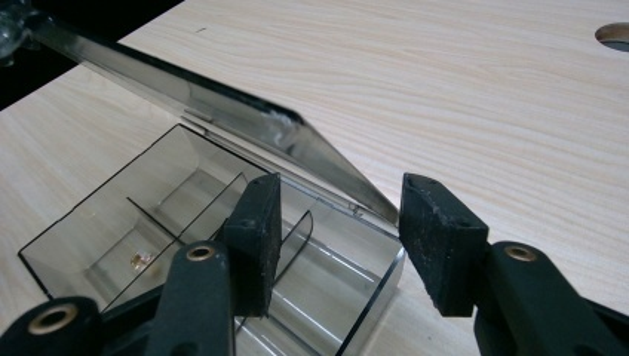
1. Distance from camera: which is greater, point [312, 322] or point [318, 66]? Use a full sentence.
When point [312, 322] and point [318, 66] are compared by camera distance, the farther is point [318, 66].
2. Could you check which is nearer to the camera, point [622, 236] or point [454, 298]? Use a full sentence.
Between point [622, 236] and point [454, 298], the one more in the foreground is point [454, 298].
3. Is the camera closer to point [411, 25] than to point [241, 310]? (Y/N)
N
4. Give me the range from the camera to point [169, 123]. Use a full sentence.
The estimated depth of point [169, 123] from the camera is 31.3 centimetres.
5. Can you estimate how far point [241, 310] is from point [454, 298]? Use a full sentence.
The estimated distance from point [241, 310] to point [454, 298] is 5.0 centimetres.
